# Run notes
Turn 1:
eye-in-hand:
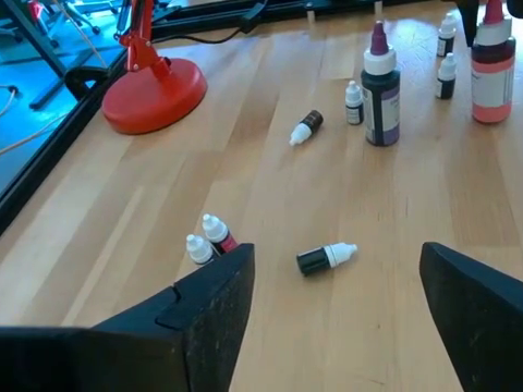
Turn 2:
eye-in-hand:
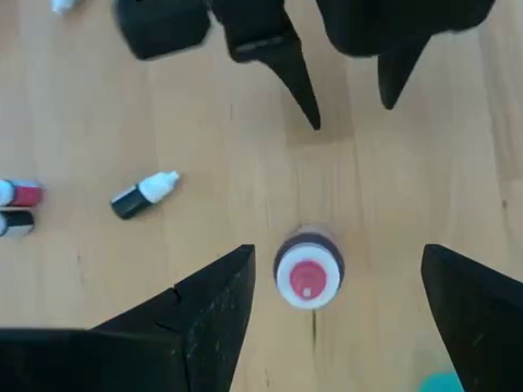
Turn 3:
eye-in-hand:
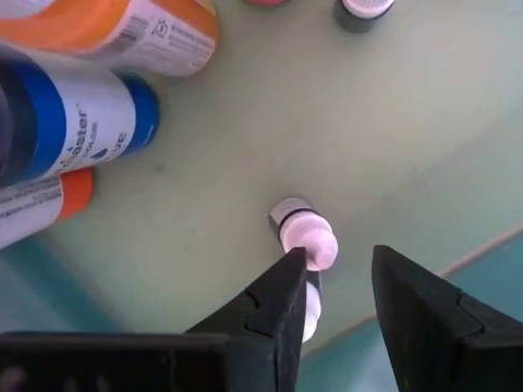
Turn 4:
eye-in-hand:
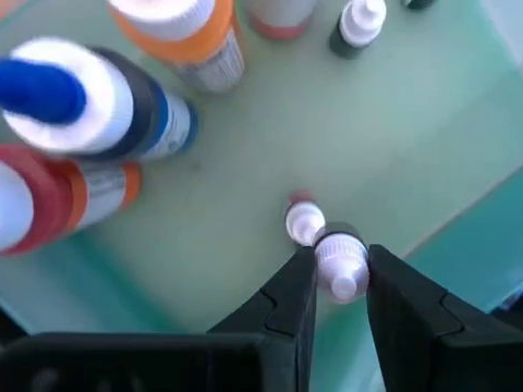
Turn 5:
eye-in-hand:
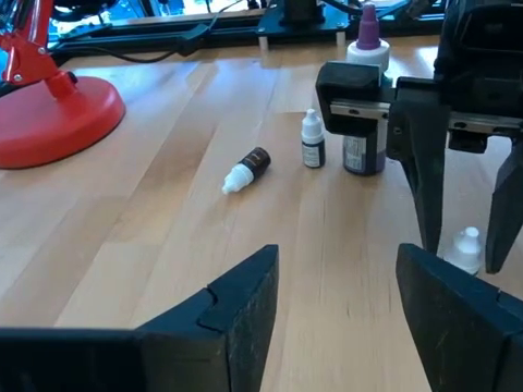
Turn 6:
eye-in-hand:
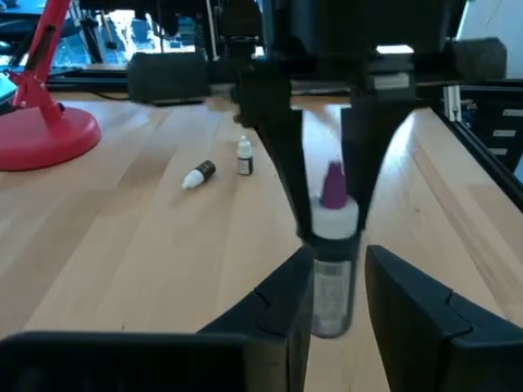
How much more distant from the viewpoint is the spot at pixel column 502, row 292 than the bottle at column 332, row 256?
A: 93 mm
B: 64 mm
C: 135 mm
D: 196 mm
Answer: A
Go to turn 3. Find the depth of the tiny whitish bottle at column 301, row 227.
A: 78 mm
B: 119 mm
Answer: B
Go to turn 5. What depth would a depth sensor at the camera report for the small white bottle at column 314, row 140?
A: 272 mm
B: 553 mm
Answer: A
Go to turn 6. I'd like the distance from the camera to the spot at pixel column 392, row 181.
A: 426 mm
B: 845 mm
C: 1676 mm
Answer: A
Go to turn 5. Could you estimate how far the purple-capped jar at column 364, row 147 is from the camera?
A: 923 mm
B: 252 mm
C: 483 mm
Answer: B
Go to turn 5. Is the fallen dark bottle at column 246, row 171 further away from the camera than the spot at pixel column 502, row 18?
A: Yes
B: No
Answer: A
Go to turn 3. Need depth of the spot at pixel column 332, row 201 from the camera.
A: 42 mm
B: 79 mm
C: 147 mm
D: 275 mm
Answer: C
